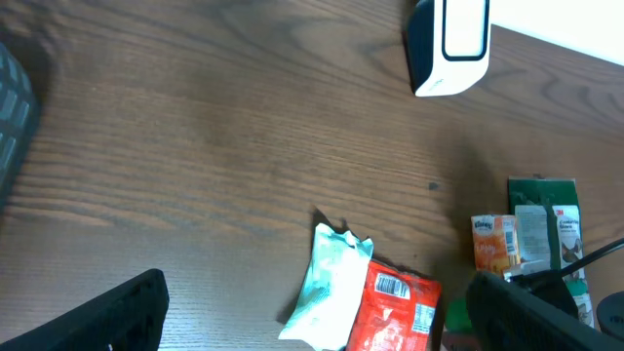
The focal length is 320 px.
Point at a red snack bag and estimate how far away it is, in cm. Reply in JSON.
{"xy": [400, 296], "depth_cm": 36.3}
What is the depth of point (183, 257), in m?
0.326
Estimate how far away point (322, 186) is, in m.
0.383
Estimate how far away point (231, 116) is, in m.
0.360
